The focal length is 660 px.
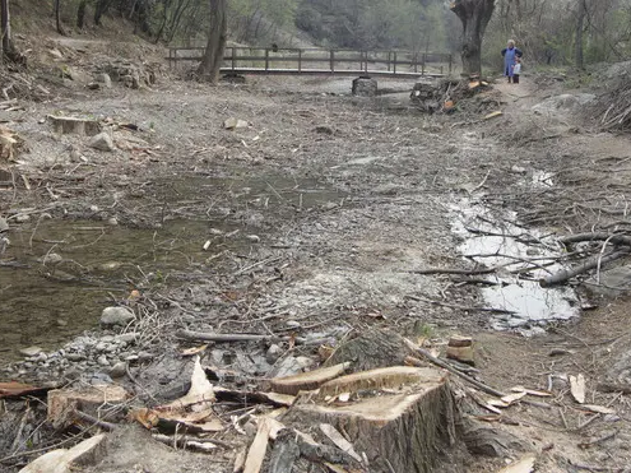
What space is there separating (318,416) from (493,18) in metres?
34.8

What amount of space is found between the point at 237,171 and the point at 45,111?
4.14 meters

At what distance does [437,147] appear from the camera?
1495 centimetres

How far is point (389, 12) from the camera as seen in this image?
54444 millimetres

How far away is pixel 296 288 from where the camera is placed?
19.5 feet

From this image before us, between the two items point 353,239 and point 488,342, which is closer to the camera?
point 488,342

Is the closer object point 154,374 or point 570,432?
point 570,432

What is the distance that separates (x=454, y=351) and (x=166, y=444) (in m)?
2.15

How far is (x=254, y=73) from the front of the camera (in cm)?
2698

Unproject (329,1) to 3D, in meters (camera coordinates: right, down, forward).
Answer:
(1.17, -19.66, 55.48)

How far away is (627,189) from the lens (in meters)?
9.12

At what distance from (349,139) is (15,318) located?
38.8 feet

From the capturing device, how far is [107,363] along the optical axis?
4510 millimetres

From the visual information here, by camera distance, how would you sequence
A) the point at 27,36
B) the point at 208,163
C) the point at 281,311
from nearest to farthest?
the point at 281,311, the point at 208,163, the point at 27,36

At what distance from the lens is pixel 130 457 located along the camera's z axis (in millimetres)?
2946

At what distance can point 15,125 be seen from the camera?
11.3m

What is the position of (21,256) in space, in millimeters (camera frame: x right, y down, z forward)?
(-3017, 209, 6706)

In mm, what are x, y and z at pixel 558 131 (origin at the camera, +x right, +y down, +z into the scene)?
(5238, -2250, 14373)

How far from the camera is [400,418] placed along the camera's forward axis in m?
2.77

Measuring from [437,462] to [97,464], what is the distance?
4.91 ft

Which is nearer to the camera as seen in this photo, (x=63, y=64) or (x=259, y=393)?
(x=259, y=393)

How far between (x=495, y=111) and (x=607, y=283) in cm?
1287

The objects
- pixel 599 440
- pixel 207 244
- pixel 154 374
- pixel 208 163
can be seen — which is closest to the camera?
pixel 599 440
